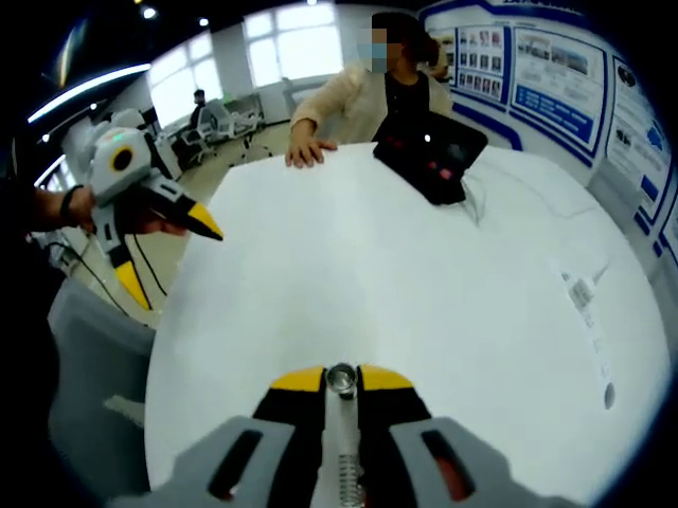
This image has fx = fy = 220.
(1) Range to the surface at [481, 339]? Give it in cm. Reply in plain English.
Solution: Looking through the camera, the surface at [481, 339] is about 18.2 cm away.
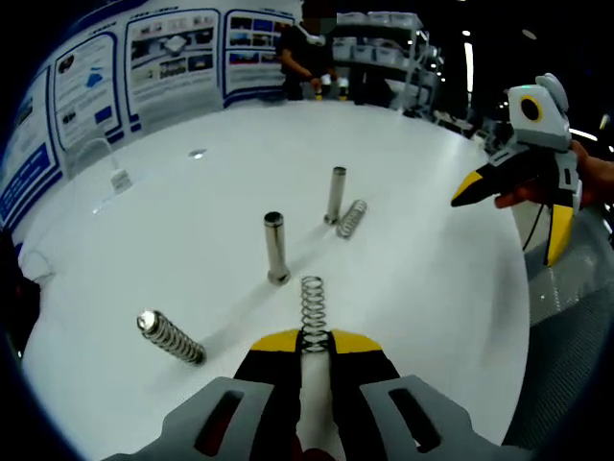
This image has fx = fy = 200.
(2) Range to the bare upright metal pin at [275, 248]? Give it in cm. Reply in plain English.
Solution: Looking through the camera, the bare upright metal pin at [275, 248] is about 12.4 cm away.
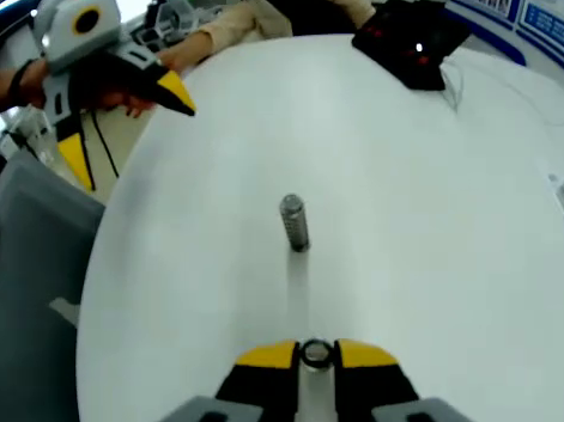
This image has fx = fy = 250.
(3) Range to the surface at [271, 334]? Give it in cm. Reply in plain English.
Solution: Looking through the camera, the surface at [271, 334] is about 16.1 cm away.
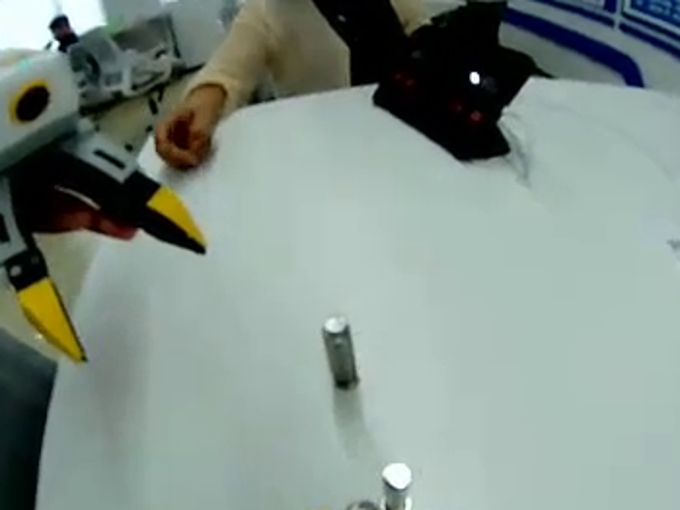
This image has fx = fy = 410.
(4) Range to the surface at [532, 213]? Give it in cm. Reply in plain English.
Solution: Looking through the camera, the surface at [532, 213] is about 36.0 cm away.
